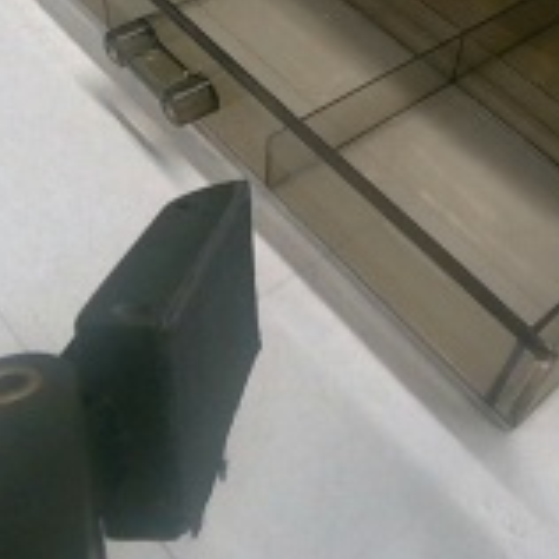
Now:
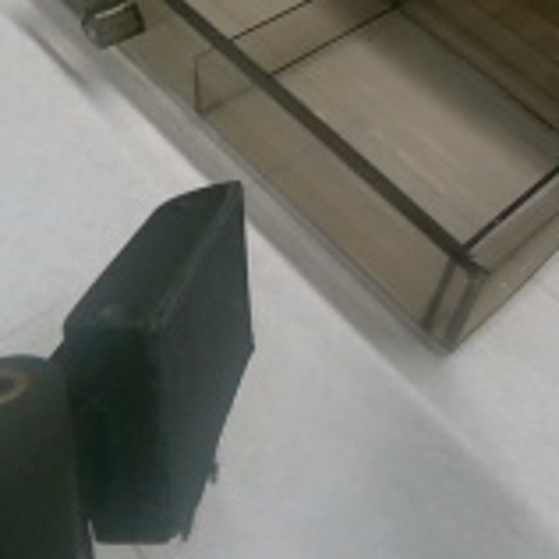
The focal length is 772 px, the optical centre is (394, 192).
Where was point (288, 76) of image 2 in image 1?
[351, 150]
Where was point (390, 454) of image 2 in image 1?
[457, 529]
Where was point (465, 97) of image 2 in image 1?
[520, 170]
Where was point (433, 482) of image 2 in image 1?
out of view
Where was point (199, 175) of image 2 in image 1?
[269, 247]
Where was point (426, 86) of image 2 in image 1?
[483, 160]
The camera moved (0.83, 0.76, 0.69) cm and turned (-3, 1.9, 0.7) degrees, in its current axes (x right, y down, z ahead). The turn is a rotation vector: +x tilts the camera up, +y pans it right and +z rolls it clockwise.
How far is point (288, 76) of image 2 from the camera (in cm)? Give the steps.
In image 1: (351, 150)
Lens distortion: small
Corrected for the turn = (351, 150) rotated by (3, -1.9, -0.7) degrees = (324, 110)
Shift in x = 324 - 288 = 36 px
Pixels from centre = 324 - 394 = -70 px
Depth = (focal length * move right - pixels from centre * move ahead) / shift = (772 * 0.83 - (-70) * 0.69) / 36 = (640.76 - (-48.3)) / 36 = 689.06 / 36 = 19.1 cm
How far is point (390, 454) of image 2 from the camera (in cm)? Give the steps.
In image 1: (457, 529)
Lens distortion: small
Corrected for the turn = (457, 529) rotated by (3, -1.9, -0.7) degrees = (434, 481)
Shift in x = 434 - 390 = 44 px
Pixels from centre = 434 - 394 = 40 px
Depth = (focal length * move right - pixels from centre * move ahead) / shift = (772 * 0.83 - 40 * 0.69) / 44 = (640.76 - 27.6) / 44 = 613.16 / 44 = 13.9 cm
